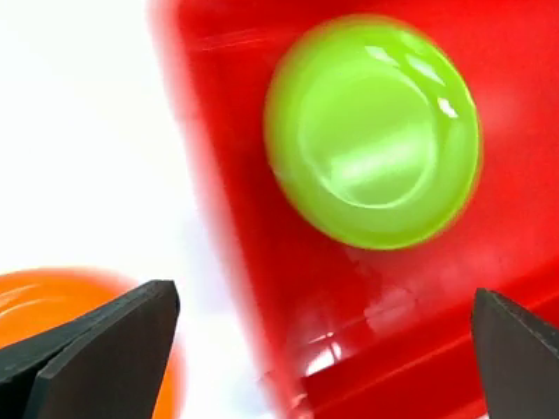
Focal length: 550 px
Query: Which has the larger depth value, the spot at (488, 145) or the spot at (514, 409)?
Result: The spot at (488, 145)
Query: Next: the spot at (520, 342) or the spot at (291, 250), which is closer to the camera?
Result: The spot at (520, 342)
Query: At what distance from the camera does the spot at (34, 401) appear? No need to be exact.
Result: Approx. 9cm
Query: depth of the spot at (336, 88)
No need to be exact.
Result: Approx. 37cm
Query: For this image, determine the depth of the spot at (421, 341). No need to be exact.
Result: Approx. 41cm
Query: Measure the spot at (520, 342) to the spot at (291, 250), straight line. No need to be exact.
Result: Approx. 29cm
